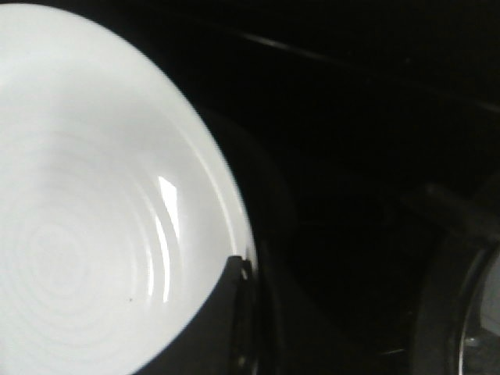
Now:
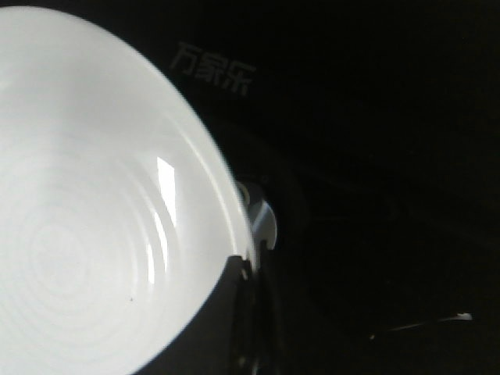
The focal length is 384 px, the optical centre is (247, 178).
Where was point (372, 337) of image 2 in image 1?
out of view
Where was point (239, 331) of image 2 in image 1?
on the gripper
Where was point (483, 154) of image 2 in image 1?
out of view
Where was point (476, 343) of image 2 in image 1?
out of view
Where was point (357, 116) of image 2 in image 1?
out of view
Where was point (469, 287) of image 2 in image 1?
out of view
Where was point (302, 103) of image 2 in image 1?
out of view
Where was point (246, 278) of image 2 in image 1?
on the gripper
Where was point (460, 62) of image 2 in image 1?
out of view
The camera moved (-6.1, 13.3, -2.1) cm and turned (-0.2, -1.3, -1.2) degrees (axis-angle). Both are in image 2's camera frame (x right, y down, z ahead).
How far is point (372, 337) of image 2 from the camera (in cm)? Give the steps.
In image 1: out of view, so can't triangulate
Depth by eye ≈ 16.9 cm
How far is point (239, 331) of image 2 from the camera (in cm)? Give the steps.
In image 1: it moves with the camera, so can't triangulate
Depth by eye ≈ 7.5 cm
